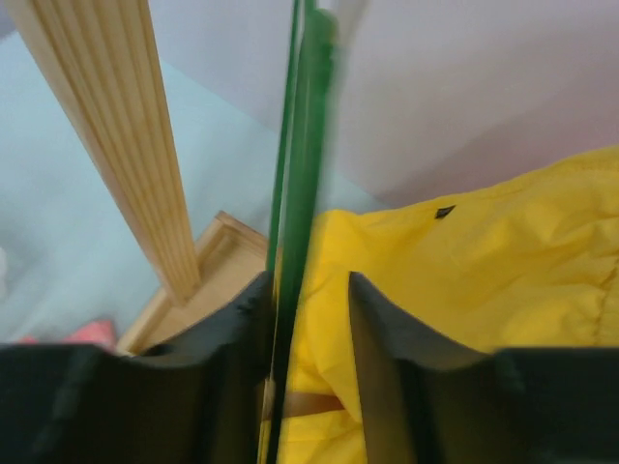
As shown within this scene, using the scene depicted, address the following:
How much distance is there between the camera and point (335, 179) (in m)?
0.683

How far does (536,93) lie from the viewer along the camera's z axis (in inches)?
15.76

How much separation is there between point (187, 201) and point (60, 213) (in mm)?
180

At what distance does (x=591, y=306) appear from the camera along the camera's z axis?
0.226 metres

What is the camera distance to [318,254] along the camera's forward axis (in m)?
0.554

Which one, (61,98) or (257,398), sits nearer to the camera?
(257,398)

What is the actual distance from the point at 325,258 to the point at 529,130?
30.4 cm

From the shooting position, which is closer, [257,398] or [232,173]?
[257,398]

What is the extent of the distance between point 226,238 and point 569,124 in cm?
46.0

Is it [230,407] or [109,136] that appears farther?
[109,136]

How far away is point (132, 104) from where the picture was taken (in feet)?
0.580

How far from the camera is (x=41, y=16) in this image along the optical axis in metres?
0.119

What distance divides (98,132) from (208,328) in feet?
0.415

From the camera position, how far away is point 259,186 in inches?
25.25

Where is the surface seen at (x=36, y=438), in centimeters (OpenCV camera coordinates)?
(-2.2, 1.6, 3.0)

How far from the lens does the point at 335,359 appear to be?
49.6cm

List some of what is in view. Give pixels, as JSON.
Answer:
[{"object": "green wire", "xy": [309, 145]}]

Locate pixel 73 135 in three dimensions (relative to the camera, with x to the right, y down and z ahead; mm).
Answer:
(-388, -159, 604)
